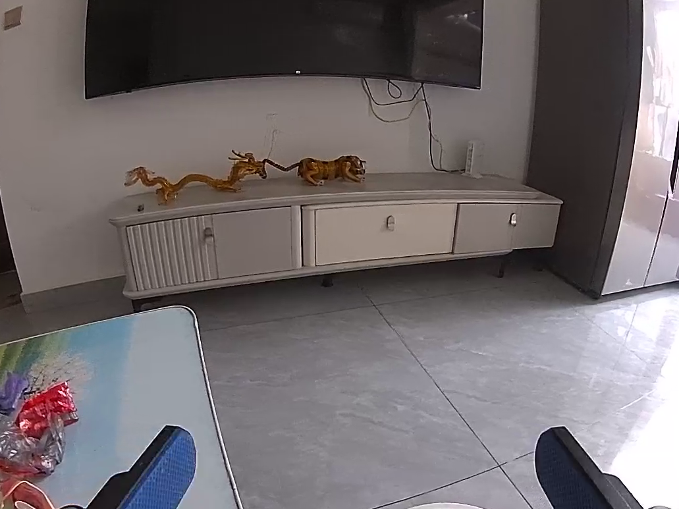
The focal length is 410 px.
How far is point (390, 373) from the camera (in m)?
1.148
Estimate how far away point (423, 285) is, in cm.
164.7
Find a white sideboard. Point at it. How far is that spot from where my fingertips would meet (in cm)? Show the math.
Where the fingertips would meet: pixel (369, 427), depth ≈ 12.9 cm
White sideboard: pixel (282, 226), depth ≈ 130.1 cm
Ahead = object depth - fingertip depth = 130.1 - 12.9 = 117.2 cm
Right of the fingertips ≈ -27.7 cm
Down from the fingertips ≈ -33.2 cm
Distance = √(ahead² + right² + down²) = √(117.2² + (-27.7)² + (-33.2)²) = 124.9 cm
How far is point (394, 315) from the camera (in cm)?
143.3
